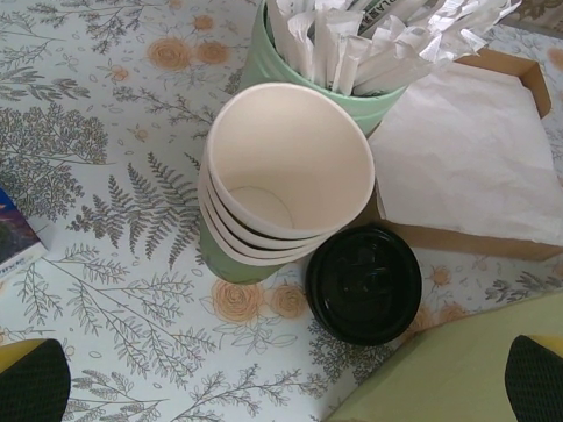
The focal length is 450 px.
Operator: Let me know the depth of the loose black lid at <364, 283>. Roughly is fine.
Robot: 36 cm or so.
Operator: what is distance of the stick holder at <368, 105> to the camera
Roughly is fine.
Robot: Its depth is about 26 cm.
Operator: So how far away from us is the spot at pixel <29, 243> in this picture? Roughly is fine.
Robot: Looks like 30 cm.
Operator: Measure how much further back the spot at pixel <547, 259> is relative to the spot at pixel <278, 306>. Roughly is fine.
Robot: It's 9 cm farther away.
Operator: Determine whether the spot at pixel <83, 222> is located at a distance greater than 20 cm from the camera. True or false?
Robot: true
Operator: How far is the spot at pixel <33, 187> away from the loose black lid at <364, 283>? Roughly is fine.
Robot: Approximately 27 cm.
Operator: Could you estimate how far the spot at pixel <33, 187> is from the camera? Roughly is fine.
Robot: I'd say 34 cm.
